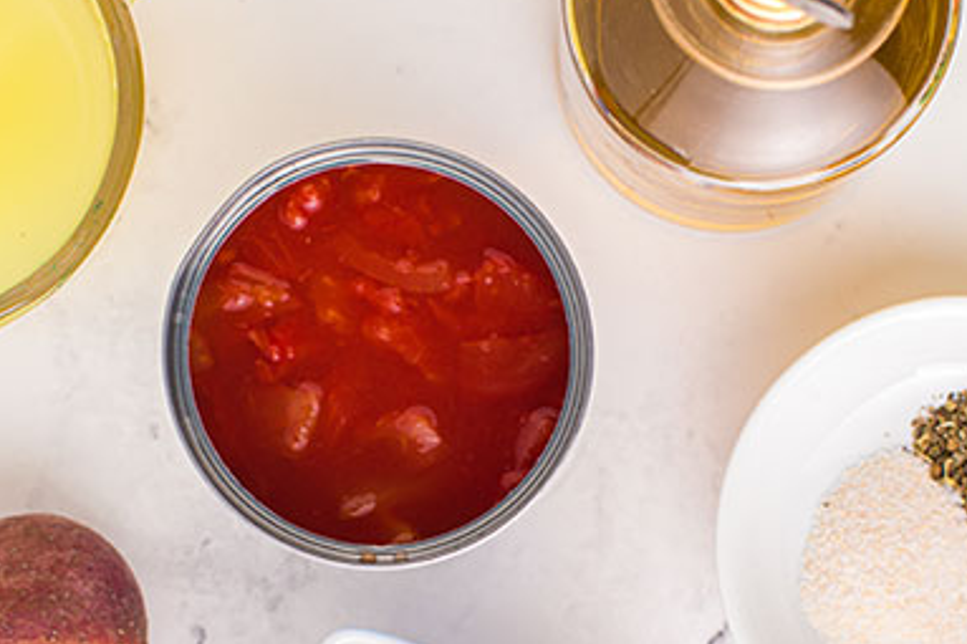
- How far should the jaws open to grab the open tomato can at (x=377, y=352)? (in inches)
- 3.2 in
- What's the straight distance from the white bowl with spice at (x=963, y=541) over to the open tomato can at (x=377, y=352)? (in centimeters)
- Roughly 13.2 cm in a straight line.
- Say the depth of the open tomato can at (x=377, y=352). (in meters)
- The camera is 0.412 m from the open tomato can at (x=377, y=352).
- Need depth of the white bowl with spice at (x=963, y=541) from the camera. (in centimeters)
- Estimated at 45.0 cm.
